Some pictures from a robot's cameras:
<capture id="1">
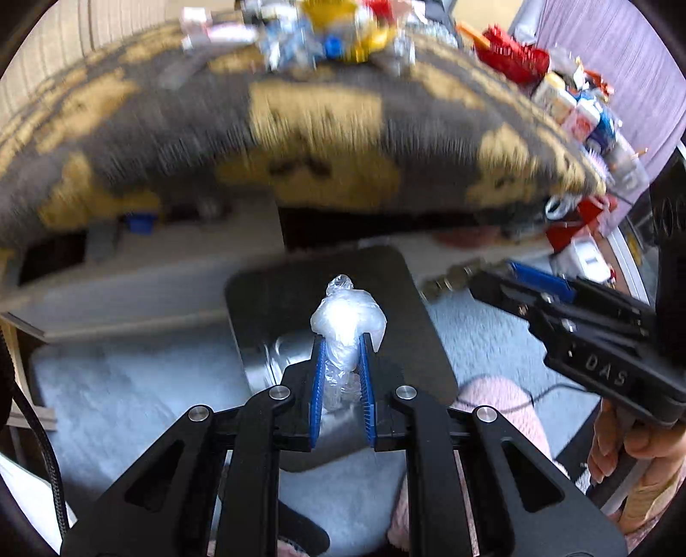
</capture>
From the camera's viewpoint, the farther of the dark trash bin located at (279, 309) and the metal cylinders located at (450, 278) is the dark trash bin.
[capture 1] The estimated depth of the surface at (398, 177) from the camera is 174 mm.
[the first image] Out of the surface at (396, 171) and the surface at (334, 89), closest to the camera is the surface at (334, 89).
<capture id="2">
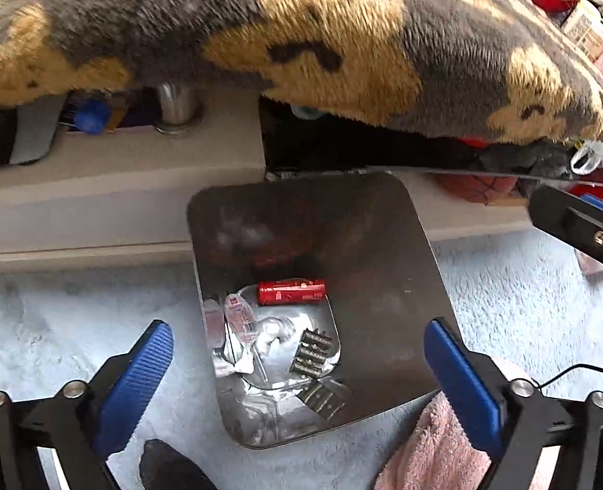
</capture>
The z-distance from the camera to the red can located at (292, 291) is 430 mm.
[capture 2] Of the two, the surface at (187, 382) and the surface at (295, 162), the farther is the surface at (187, 382).
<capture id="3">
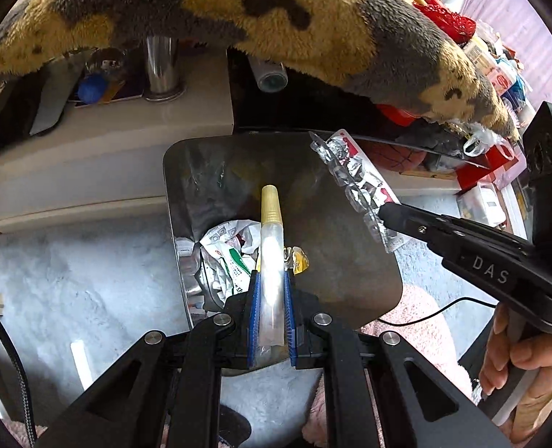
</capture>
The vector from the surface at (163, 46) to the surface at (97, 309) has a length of 404 mm.
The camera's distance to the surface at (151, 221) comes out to 358 mm.
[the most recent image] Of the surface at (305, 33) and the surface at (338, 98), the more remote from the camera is the surface at (338, 98).
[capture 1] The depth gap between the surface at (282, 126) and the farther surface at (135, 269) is 101 mm.
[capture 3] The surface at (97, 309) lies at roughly 277 mm from the camera.
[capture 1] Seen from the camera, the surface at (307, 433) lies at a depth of 65 mm.
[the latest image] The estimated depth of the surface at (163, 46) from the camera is 131 mm.
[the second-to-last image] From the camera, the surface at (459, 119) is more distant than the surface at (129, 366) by 124 mm.
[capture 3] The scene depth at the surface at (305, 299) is 91 mm.
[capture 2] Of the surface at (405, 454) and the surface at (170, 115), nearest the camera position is the surface at (170, 115).
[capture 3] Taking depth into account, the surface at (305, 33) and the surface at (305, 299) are 145 mm apart.
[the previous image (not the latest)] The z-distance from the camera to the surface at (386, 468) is 371 mm.
